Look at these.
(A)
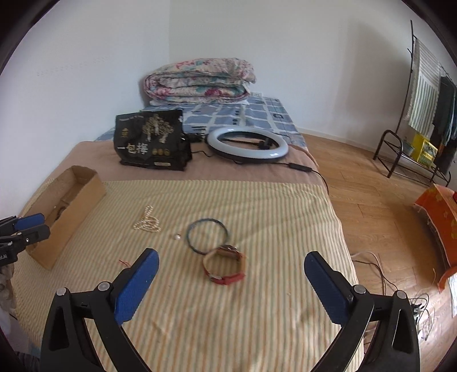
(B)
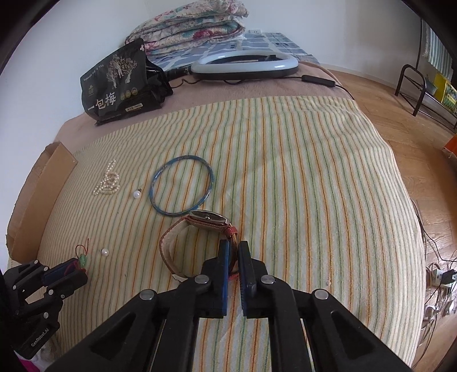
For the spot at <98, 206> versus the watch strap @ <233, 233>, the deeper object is the spot at <98, 206>.
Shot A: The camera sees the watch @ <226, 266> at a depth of 258 millimetres.
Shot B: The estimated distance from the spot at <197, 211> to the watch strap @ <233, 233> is 36 millimetres.
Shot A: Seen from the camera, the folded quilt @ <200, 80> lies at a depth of 964 millimetres.
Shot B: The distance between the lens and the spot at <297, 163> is 167 millimetres.
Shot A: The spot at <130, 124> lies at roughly 409 millimetres from the camera.
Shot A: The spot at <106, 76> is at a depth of 633 millimetres.
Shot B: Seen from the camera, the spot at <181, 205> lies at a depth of 164 millimetres.
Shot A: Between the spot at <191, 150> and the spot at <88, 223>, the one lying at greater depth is the spot at <191, 150>.
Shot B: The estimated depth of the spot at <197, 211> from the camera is 146 millimetres.
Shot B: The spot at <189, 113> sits 247 millimetres from the camera.
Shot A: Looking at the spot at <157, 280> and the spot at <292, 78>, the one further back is the spot at <292, 78>.
